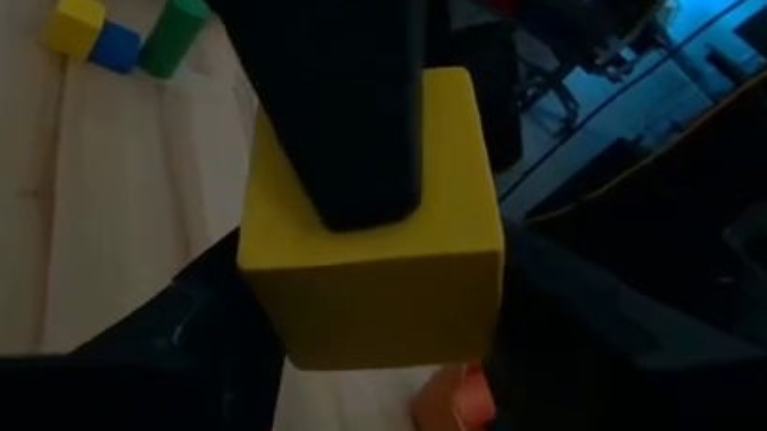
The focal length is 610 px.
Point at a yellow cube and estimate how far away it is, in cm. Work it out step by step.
Location: (79, 15)
Edges: (53, 15), (97, 35)
Apparent size = sqrt((97 - 53)^2 + (35 - 15)^2) = 48 px
Actual size: about 3.1 cm
Distance = focal length * actual size / apparent size = 610 * 3.1 / 48 = 39.4 cm
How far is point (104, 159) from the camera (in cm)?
37.6
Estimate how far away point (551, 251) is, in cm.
8.5
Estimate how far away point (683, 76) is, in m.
3.293
